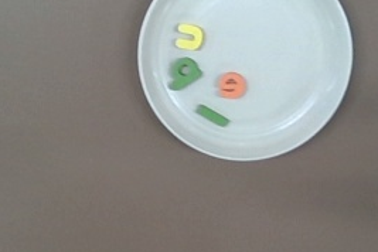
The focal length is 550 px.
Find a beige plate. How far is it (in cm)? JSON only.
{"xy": [293, 24], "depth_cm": 51.8}
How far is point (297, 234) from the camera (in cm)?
58.3
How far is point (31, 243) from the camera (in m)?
0.61
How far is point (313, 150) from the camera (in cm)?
55.6
